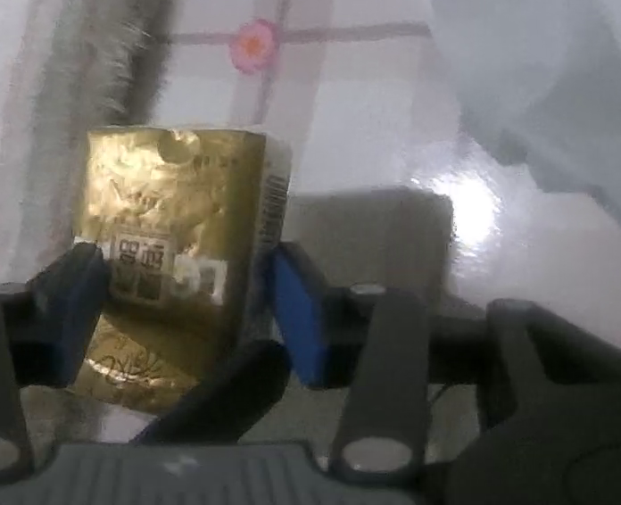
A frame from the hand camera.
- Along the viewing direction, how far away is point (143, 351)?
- Estimated at 13.2 cm.
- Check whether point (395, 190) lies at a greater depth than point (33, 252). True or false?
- false
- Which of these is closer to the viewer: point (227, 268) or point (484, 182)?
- That's point (227, 268).
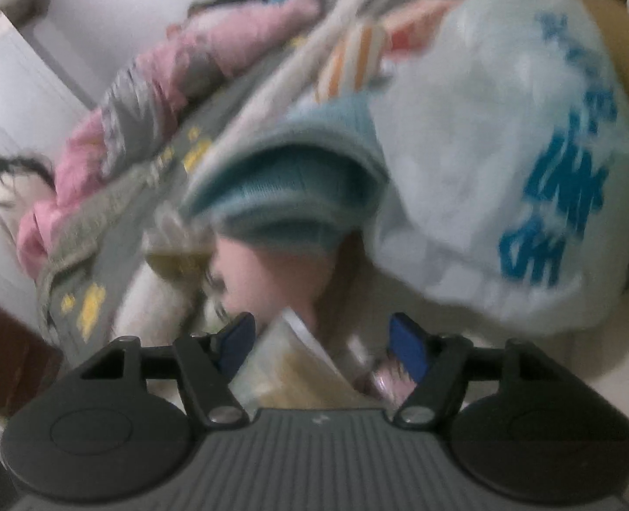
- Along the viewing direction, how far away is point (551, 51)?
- Estimated at 9.0 cm.
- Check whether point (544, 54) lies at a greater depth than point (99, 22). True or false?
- false
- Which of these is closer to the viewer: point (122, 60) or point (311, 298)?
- That's point (311, 298).
